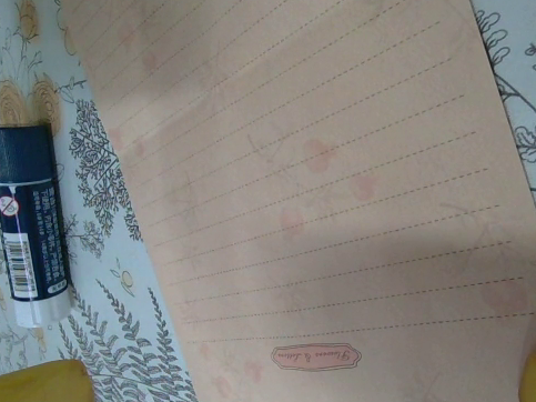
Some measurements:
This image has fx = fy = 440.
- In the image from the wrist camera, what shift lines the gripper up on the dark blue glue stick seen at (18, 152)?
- left: 12.6 cm, up: 1.6 cm
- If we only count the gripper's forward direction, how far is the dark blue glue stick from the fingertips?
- 11.6 cm
